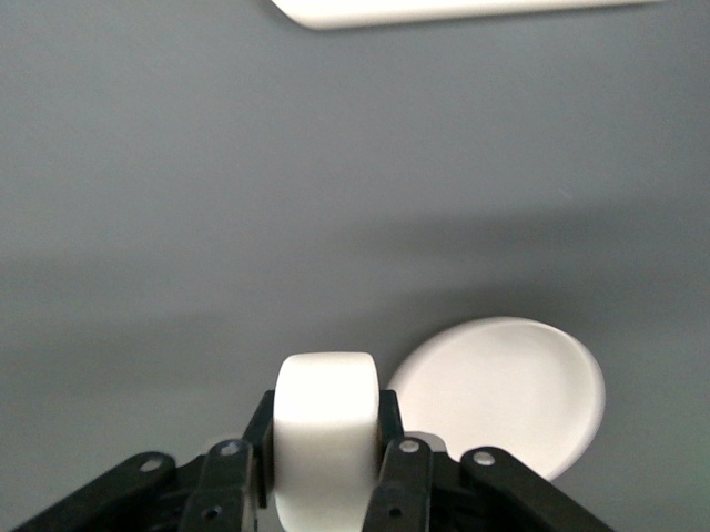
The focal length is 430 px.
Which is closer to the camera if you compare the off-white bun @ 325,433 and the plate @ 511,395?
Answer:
The off-white bun.
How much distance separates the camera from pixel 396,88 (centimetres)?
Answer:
32.1cm.
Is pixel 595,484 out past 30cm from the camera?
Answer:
Yes.
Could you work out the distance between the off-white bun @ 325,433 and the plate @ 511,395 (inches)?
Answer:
13.2in.
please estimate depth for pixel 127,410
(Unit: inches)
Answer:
15.3in.
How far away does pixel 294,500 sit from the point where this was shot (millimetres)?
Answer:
132mm.
